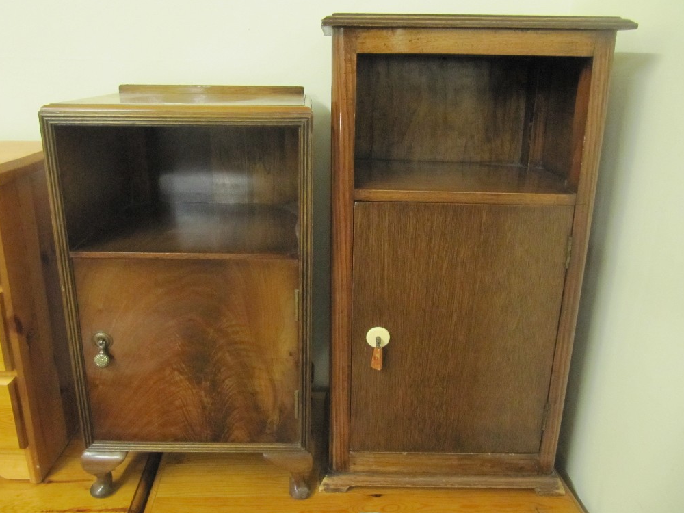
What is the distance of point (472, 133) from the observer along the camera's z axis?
1.16m

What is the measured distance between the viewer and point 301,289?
891 millimetres

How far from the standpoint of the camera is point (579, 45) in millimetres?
828

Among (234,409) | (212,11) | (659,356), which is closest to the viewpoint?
(659,356)

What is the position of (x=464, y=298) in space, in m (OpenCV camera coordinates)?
(0.21, 0.07, 0.93)

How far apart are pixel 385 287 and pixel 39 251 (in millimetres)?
674

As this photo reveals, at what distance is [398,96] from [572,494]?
35.0 inches

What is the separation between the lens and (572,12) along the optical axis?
115 centimetres

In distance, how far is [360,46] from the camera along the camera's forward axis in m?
0.82

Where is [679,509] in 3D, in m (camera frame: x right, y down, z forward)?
(0.48, 0.36, 0.76)

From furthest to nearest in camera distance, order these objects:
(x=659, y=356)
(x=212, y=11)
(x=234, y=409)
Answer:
(x=212, y=11) → (x=234, y=409) → (x=659, y=356)

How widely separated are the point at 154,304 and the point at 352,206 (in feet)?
1.23

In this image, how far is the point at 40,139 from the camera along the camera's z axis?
125cm

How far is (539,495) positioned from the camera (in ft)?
3.42

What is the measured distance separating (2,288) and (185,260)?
0.34 m

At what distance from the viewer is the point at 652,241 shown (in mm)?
854

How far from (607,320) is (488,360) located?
0.79 feet

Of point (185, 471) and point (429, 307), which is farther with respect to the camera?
point (185, 471)

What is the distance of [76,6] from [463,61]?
2.75ft

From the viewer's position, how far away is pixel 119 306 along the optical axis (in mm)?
902

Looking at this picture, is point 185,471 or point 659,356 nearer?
point 659,356

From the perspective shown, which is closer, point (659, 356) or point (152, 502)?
point (659, 356)

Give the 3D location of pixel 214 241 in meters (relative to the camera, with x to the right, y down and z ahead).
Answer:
(-0.23, -0.03, 0.94)
